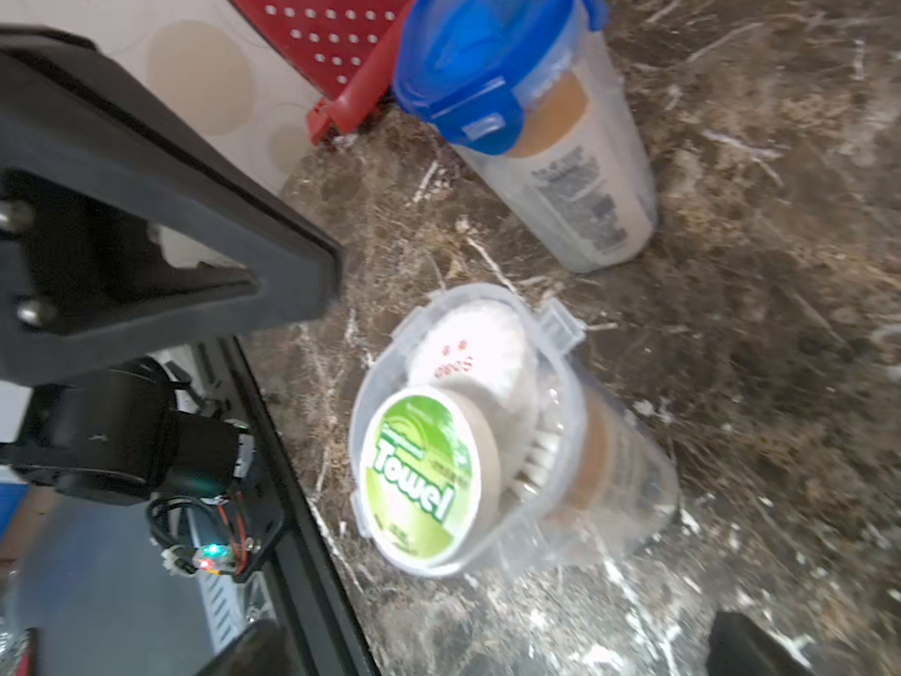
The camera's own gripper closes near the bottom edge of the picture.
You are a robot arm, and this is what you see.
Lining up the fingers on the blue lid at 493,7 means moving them 0 centimetres to the left and 12 centimetres up.
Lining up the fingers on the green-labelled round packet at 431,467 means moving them 2 centimetres to the left and 1 centimetre up.
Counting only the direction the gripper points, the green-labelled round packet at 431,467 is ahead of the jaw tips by 4 centimetres.
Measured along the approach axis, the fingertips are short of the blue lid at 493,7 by 16 centimetres.
